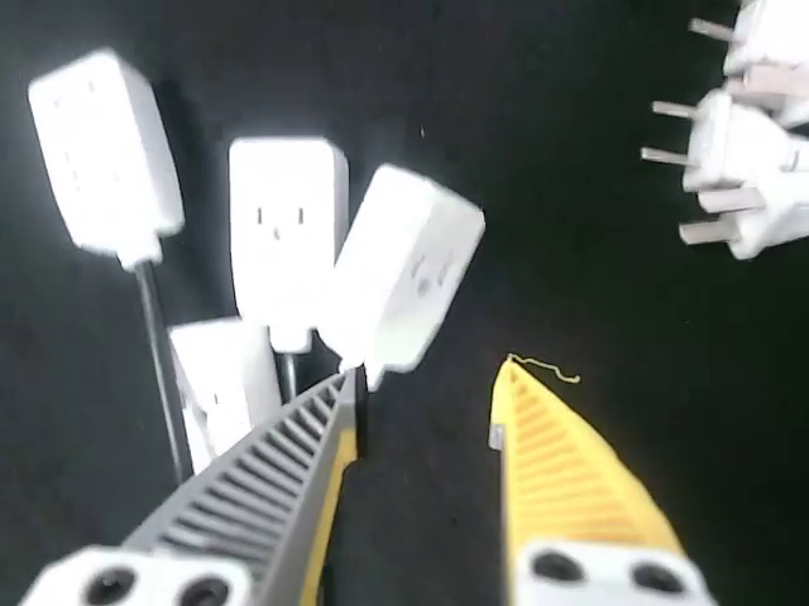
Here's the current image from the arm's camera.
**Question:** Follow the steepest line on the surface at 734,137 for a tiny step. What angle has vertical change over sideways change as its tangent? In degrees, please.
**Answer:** 11 degrees

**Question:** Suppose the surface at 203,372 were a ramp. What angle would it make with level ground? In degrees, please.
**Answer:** 7 degrees

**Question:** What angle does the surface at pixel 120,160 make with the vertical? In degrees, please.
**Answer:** 85 degrees

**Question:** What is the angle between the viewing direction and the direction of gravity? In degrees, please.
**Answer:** 8 degrees

